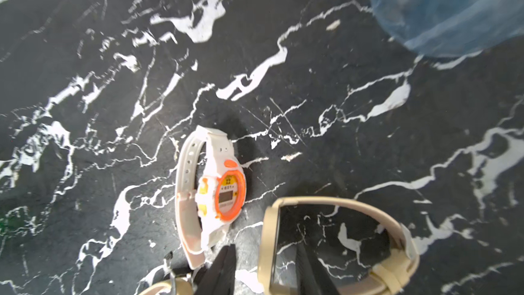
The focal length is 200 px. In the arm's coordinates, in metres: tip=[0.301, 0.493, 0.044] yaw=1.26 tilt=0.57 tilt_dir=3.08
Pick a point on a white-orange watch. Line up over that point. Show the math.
White-orange watch: at (213, 203)
Spot straight below the gripper: (276, 233)
Error right in the picture ≈ -0.027 m
Error up in the picture ≈ 0.022 m
Picture right, in the arm's axes = (cos(yaw), sin(yaw)) = (cos(1.26), sin(1.26)) = (0.306, 0.952)
Picture up, in the arm's axes = (-sin(yaw), cos(yaw)) = (-0.952, 0.306)
Move = error right × picture right + error up × picture up = -0.027 × (0.306, 0.952) + 0.022 × (-0.952, 0.306) = (-0.029, -0.019) m
Goal = tip + move = (0.301, 0.493) + (-0.029, -0.019) = (0.272, 0.474) m
Length of the move = √((-0.029)² + (-0.019)²) = 0.035 m
Lined up before the move (within 0.02 m)? 0.035 ≥ 0.02, so no
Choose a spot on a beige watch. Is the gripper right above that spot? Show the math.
Beige watch: at (358, 291)
Spot straight below the gripper: (276, 233)
Error right in the picture ≈ 0.041 m
Error up in the picture ≈ -0.014 m
Picture right, in the arm's axes = (cos(yaw), sin(yaw)) = (cos(1.26), sin(1.26)) = (0.306, 0.952)
Picture up, in the arm's axes = (-sin(yaw), cos(yaw)) = (-0.952, 0.306)
Move = error right × picture right + error up × picture up = 0.041 × (0.306, 0.952) + (-0.014) × (-0.952, 0.306) = (0.026, 0.035) m
Goal = tip + move = (0.301, 0.493) + (0.026, 0.035) = (0.327, 0.528) m
Length of the move = √(0.026² + 0.035²) = 0.044 m
Lined up (within 0.02 m)? 0.044 ≥ 0.02, so no
